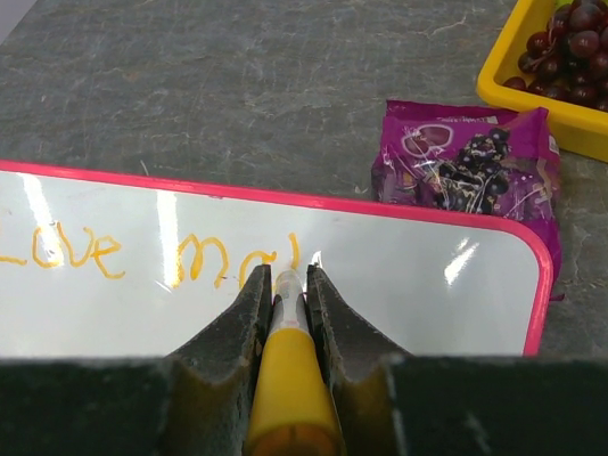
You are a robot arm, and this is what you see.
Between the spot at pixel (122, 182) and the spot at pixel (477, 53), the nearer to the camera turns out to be the spot at pixel (122, 182).
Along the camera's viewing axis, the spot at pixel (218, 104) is 49.4 centimeters out.
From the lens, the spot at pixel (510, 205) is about 31.1 centimeters away.
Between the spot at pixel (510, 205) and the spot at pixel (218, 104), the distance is 32.6 centimeters.
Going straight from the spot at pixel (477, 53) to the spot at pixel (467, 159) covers 18.6 centimeters.
